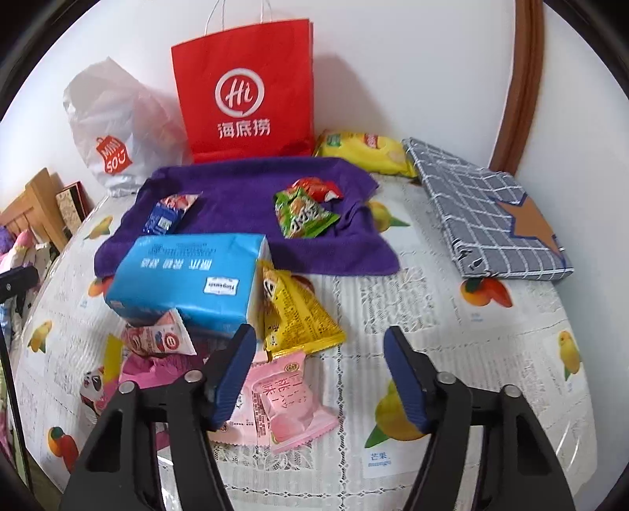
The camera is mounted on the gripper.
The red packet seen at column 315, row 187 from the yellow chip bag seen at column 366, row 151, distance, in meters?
0.149m.

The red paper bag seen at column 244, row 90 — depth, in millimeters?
284mm.

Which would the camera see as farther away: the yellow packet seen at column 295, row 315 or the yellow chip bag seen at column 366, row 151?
The yellow chip bag.

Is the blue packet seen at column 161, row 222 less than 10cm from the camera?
No.

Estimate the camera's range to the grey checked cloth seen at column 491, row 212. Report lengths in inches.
12.5in.

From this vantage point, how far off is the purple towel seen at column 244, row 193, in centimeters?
35.0cm.

